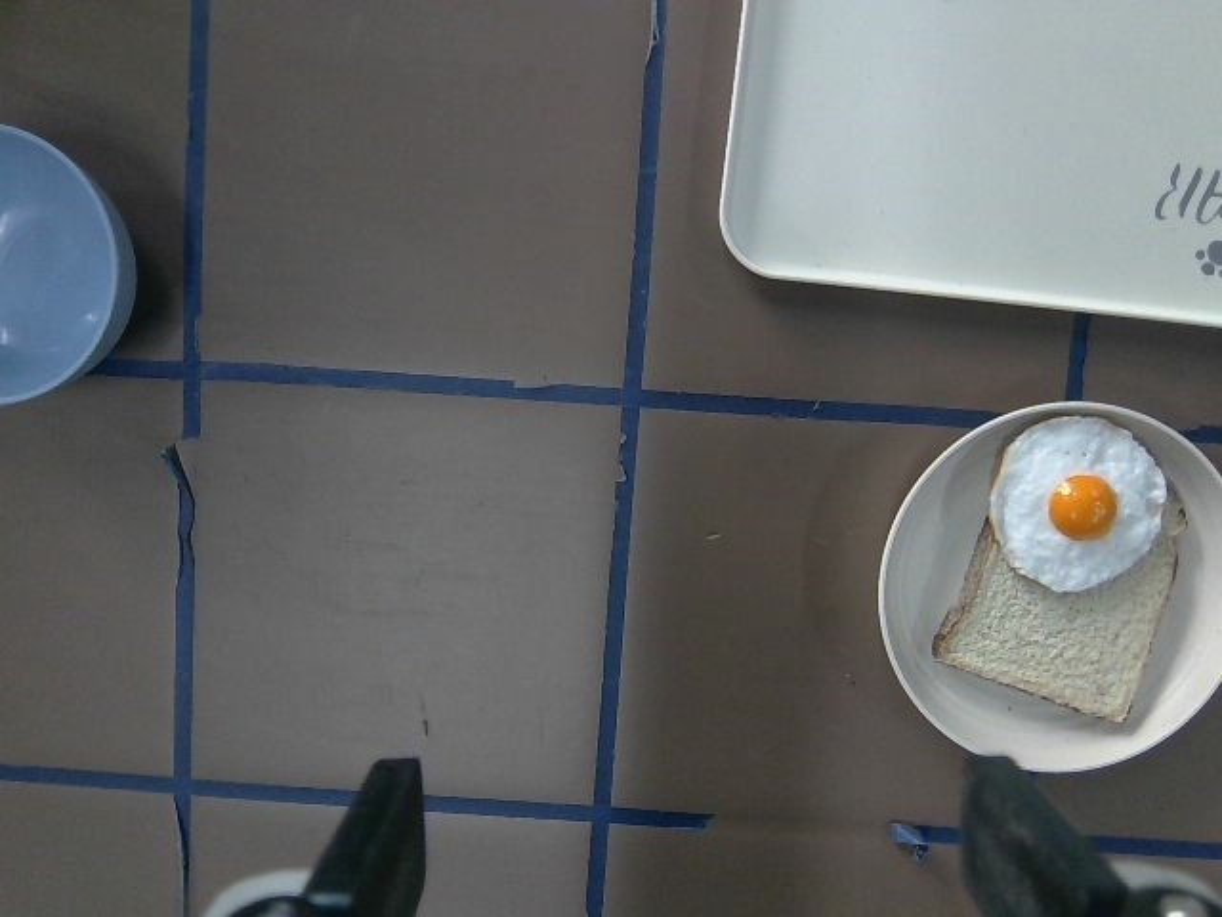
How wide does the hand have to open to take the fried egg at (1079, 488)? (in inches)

Something like 3.5 in.

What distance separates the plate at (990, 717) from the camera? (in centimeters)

It's about 48.5 cm away.

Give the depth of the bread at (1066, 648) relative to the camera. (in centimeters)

I'd say 47.2 cm.

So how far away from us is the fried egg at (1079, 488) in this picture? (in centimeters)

Depth: 45.1 cm.

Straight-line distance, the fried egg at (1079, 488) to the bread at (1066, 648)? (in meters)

Roughly 0.089 m in a straight line.

